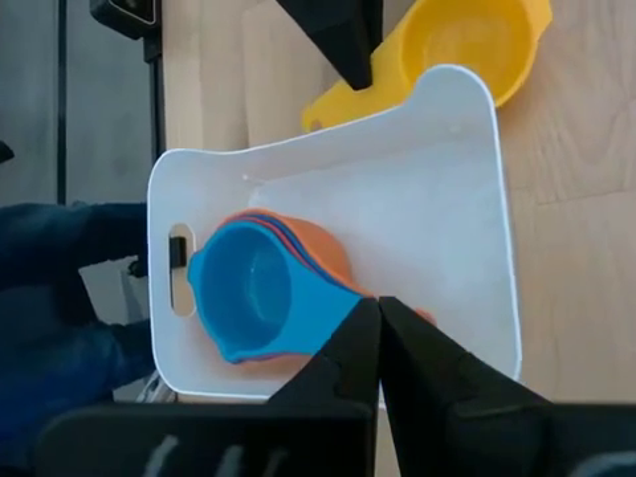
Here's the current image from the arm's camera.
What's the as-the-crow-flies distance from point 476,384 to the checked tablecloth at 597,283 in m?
Not in frame
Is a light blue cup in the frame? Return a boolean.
True
